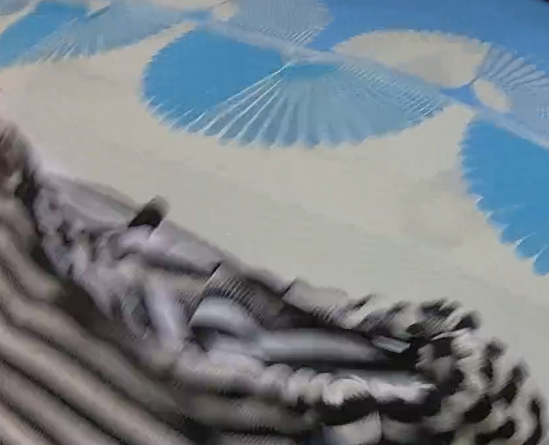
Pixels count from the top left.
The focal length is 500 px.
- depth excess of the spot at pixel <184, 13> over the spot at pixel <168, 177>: 198 millimeters
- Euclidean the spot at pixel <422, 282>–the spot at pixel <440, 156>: 118 millimeters
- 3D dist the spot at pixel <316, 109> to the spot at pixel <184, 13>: 247 millimeters
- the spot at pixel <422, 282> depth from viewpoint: 255 millimeters
